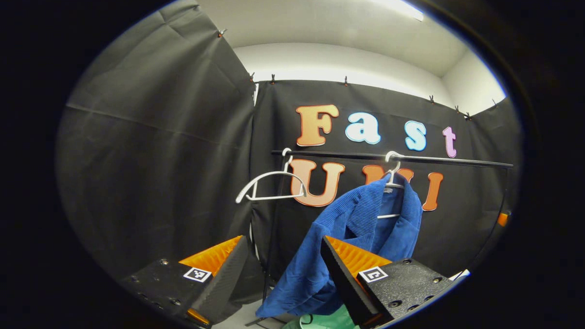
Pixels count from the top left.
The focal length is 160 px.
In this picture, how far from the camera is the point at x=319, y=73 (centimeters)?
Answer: around 115.0 cm
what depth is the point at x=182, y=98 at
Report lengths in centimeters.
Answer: around 39.1 cm
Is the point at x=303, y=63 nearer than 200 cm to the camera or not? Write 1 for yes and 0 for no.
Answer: 1
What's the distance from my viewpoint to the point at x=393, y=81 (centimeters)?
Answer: around 108.1 cm
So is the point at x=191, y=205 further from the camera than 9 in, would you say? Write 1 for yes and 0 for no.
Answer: 1
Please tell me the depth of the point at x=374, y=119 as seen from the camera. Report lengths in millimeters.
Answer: around 918 mm
